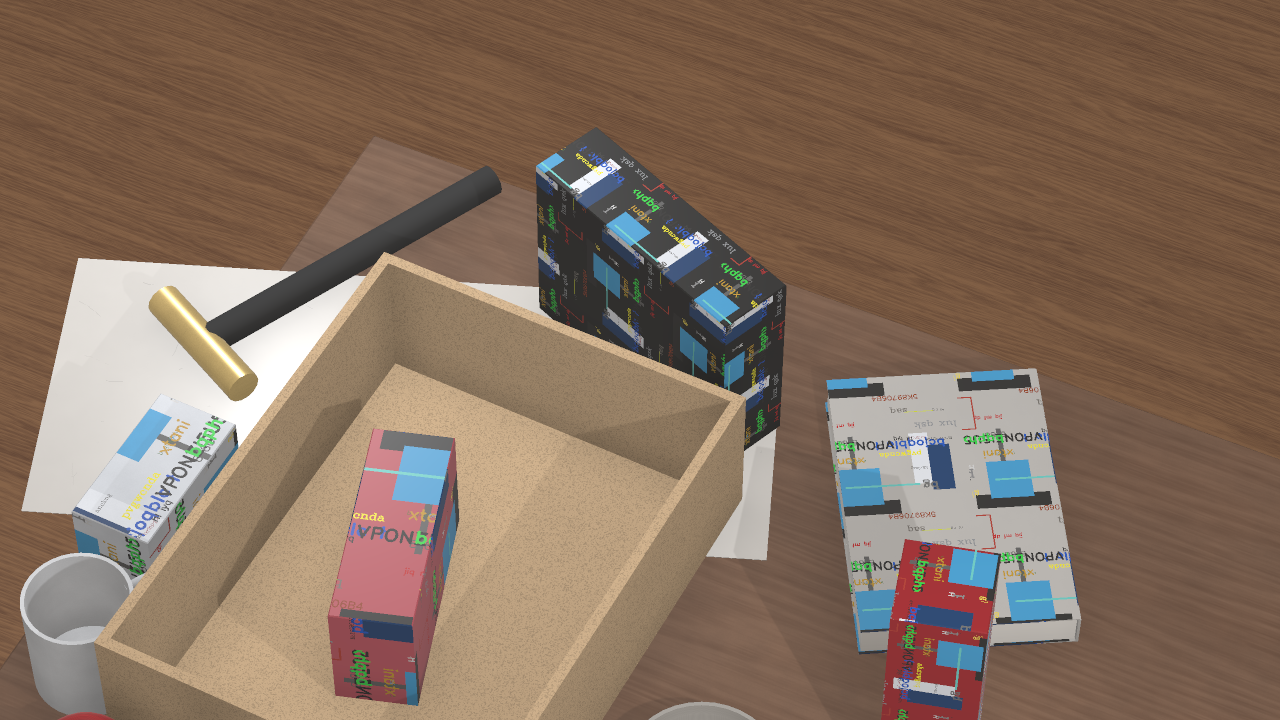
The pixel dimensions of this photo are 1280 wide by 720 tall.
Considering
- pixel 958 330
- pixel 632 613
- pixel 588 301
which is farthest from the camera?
pixel 958 330

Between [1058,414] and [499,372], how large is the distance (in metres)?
0.424

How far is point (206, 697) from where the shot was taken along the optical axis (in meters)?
2.685

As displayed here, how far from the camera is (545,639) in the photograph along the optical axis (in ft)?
9.357

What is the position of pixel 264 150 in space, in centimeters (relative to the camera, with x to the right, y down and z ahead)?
(-38.2, -21.3, 402.2)

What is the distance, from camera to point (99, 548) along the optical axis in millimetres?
2864

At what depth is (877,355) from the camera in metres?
3.027

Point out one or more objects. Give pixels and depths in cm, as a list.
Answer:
- book (952, 492): 290.8 cm

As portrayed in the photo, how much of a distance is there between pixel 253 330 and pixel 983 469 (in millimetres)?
569

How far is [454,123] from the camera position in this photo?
13.277 ft

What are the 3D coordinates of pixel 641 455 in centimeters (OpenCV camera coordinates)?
(0.1, 7.1, 294.5)

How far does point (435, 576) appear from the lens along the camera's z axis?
2.827 m

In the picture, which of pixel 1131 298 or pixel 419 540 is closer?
pixel 419 540

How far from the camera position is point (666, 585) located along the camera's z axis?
2.836 meters

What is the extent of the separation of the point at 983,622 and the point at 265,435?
1.821 ft

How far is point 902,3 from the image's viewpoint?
415.8 centimetres

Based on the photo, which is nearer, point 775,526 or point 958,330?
point 775,526

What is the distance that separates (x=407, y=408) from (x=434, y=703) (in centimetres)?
27.1
